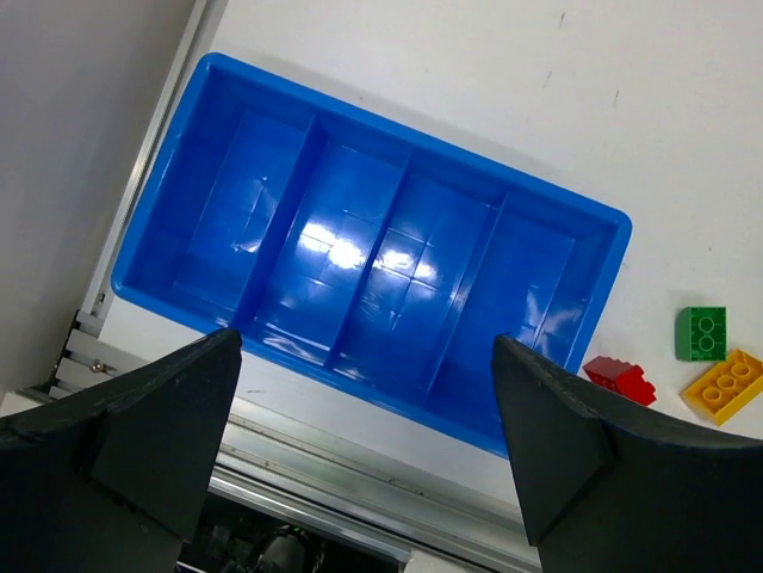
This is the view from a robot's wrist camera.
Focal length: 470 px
<question>Direction check: does moving the shallow bright-blue plastic tray at (388, 263) to the red lego at (618, 376) mean going left or right in the image? Answer in JSON.</question>
<answer>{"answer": "right"}</answer>
<question>quick one: in the image, would the shallow bright-blue plastic tray at (388, 263) go down or up to get to the red lego at (618, 376)? Answer in JSON.</question>
<answer>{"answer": "down"}</answer>
